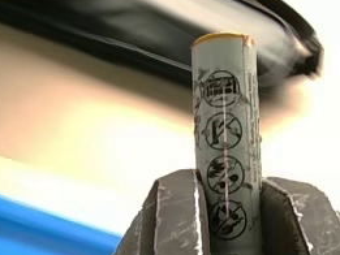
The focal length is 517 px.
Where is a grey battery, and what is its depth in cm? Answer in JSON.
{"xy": [224, 146], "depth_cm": 10.0}
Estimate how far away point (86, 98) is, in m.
0.332
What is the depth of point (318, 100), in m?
0.385
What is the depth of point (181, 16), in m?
0.365
